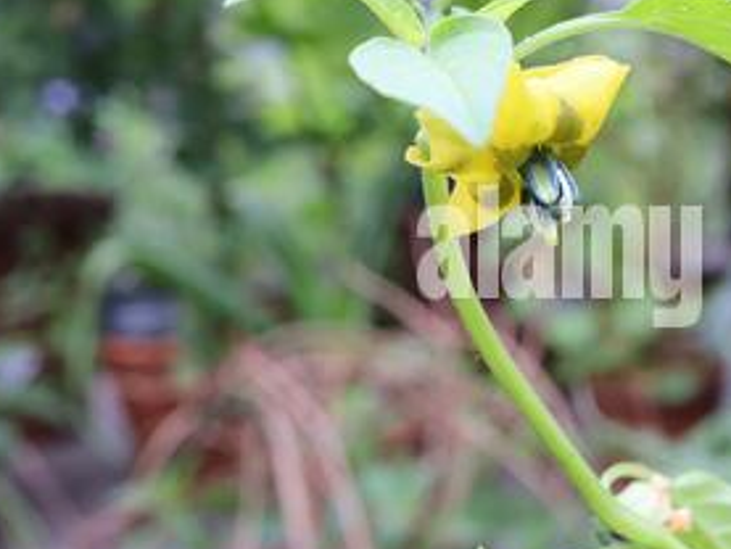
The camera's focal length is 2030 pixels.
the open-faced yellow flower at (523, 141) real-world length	0.038 metres
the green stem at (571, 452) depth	0.352 metres
